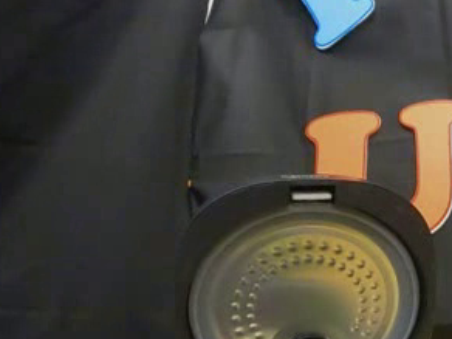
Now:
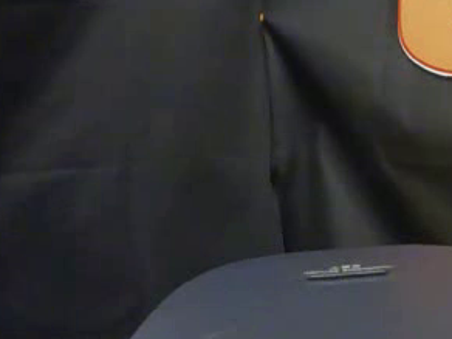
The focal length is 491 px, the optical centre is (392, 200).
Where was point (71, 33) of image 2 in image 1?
[19, 177]
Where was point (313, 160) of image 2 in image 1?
hidden
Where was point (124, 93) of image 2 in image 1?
[64, 242]
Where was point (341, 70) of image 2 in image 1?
hidden
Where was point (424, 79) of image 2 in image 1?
hidden
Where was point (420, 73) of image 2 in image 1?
hidden
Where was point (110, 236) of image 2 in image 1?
out of view
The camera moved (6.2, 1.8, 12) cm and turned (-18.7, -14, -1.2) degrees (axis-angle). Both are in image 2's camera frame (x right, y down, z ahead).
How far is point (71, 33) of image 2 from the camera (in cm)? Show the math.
In image 1: (19, 177)
Lens distortion: too large to triangulate
Depth by eye ≈ 65.8 cm
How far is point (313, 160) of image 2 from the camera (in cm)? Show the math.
In image 1: hidden, so can't triangulate
Depth by eye ≈ 84.4 cm
